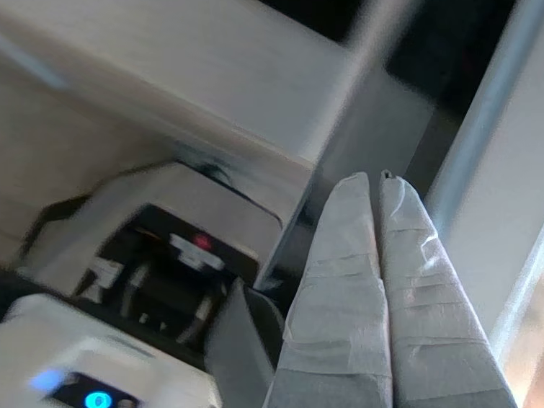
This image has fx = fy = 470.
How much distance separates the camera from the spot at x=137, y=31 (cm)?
Somewhere near 37.4 cm.
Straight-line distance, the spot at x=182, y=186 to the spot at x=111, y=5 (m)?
They're about 0.639 m apart.
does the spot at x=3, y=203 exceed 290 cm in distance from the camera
Nope
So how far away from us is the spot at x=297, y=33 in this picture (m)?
0.384 m or so.
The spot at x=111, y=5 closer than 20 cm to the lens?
Nope
